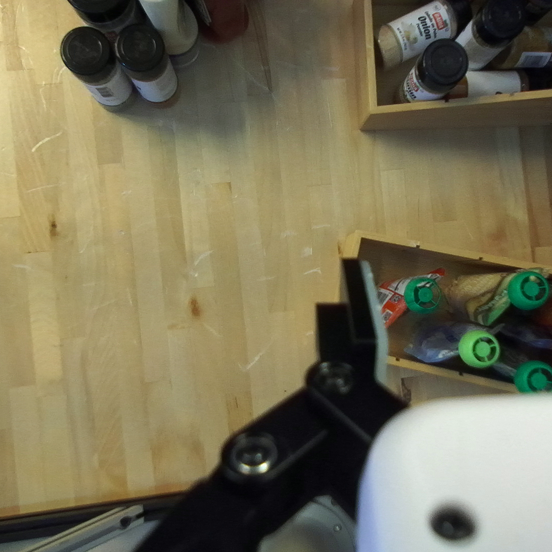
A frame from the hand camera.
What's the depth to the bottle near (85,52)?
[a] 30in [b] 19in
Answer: [b]
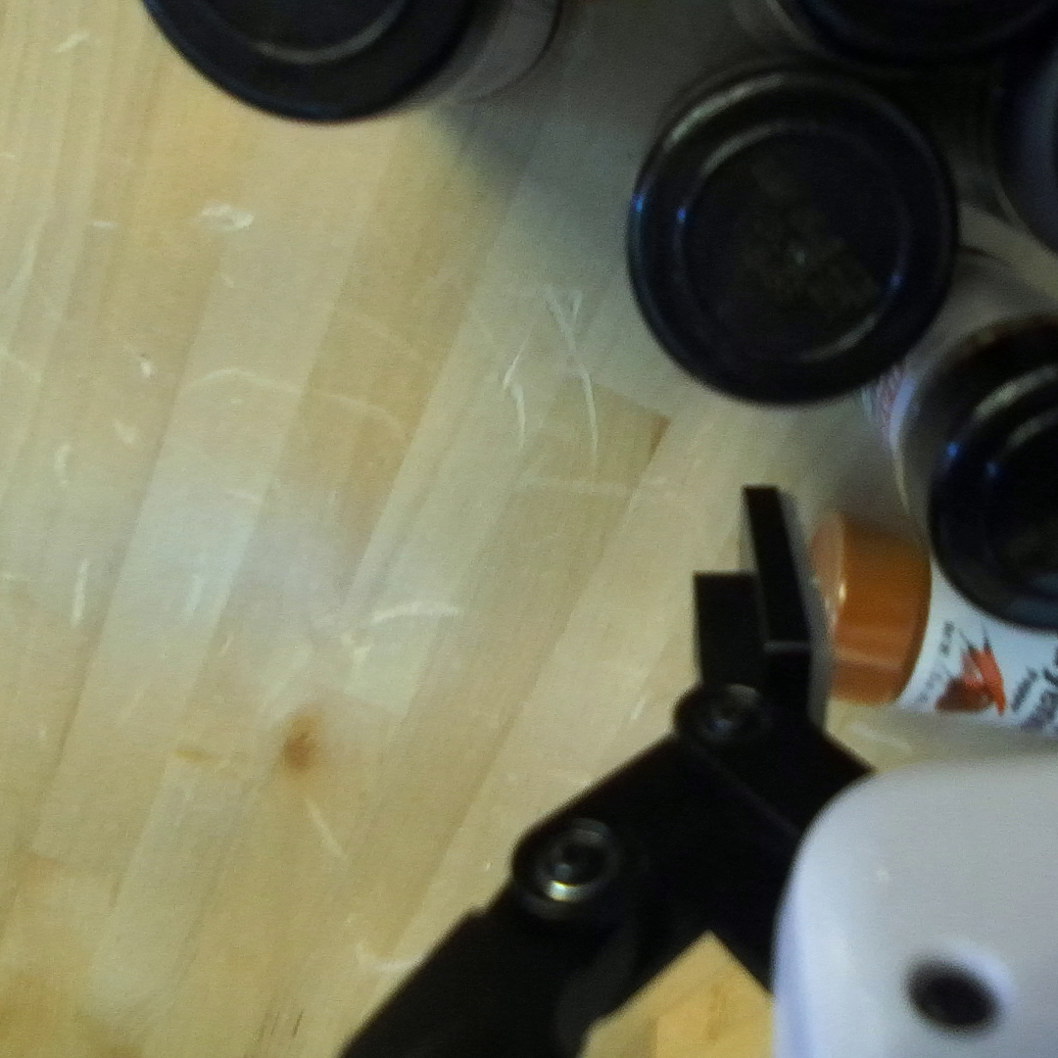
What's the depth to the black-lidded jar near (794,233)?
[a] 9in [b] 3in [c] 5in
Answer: [c]
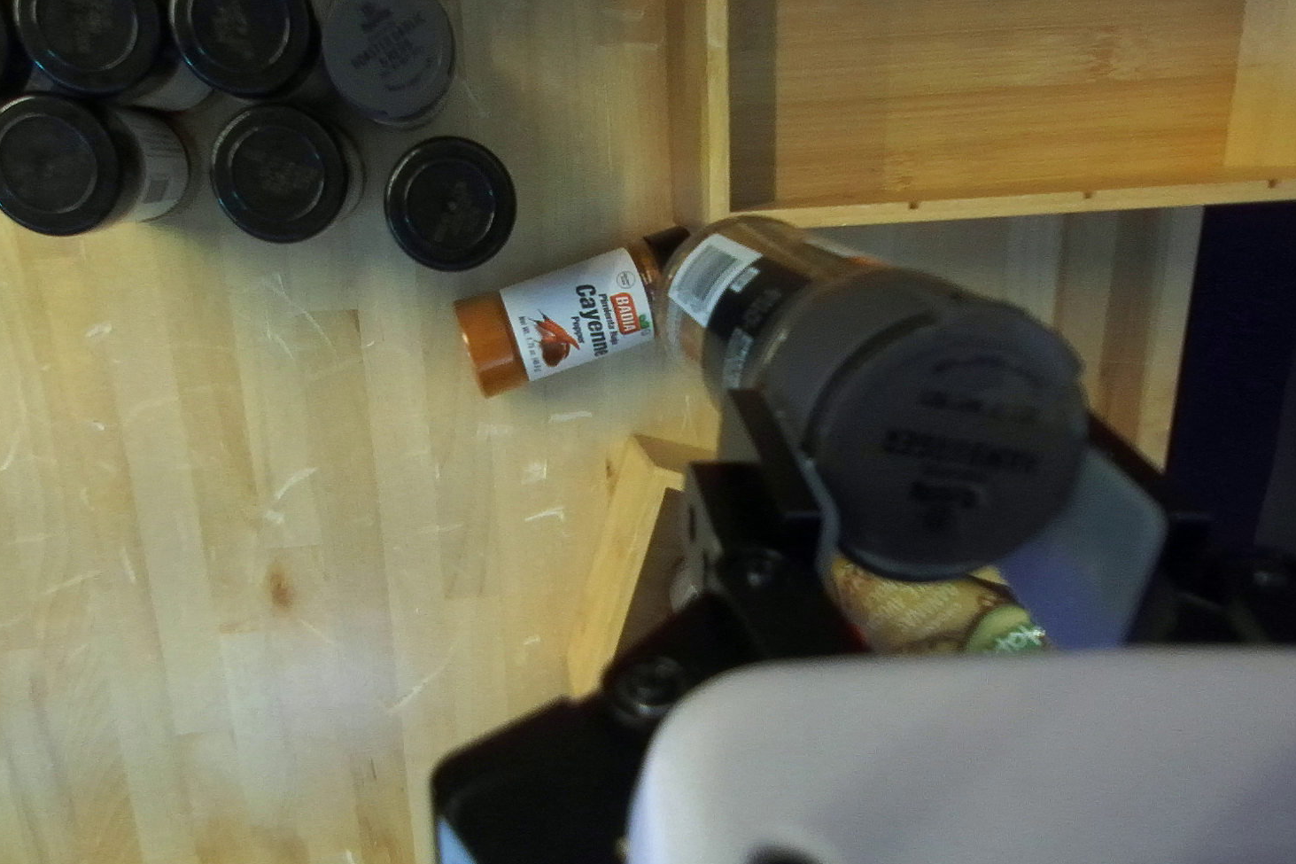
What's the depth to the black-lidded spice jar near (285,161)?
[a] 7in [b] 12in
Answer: [b]
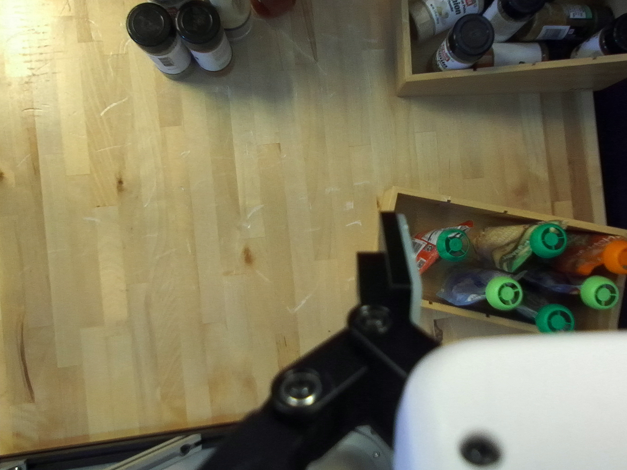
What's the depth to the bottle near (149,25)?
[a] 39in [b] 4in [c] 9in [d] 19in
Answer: [d]
